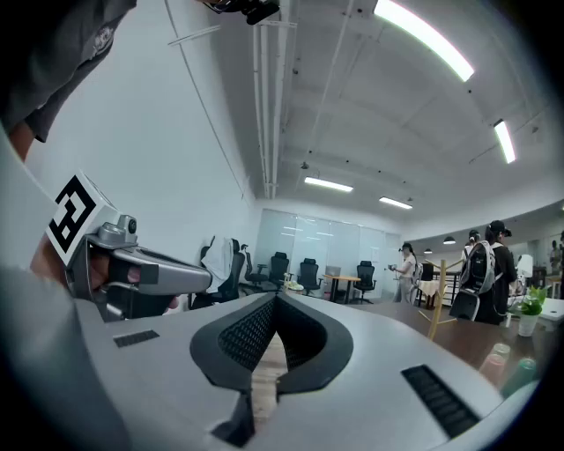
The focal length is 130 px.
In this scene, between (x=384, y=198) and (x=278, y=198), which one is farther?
(x=278, y=198)

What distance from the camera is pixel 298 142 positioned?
2.966m

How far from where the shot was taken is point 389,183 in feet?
10.605

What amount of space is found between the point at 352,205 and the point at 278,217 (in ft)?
8.155

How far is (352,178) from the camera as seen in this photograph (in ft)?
11.862

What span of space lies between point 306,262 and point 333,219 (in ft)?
5.199

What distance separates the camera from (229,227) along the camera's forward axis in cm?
226.4

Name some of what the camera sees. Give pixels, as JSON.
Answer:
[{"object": "mug tree", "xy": [436, 309]}, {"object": "pink cup", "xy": [496, 356]}]

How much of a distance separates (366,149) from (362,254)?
303.8 cm

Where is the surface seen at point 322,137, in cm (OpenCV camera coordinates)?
(100.7, -204.2, 267.2)

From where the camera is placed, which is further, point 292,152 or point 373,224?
point 373,224

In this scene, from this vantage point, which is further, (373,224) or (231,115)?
(373,224)

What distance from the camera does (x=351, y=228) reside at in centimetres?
395.3

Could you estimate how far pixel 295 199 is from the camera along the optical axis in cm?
407.0

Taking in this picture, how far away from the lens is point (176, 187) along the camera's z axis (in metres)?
0.905

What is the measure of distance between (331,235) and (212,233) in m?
3.336

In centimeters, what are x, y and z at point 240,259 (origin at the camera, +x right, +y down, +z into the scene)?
(-50.1, 42.8, 162.8)

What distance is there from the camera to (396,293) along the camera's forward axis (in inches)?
136.04
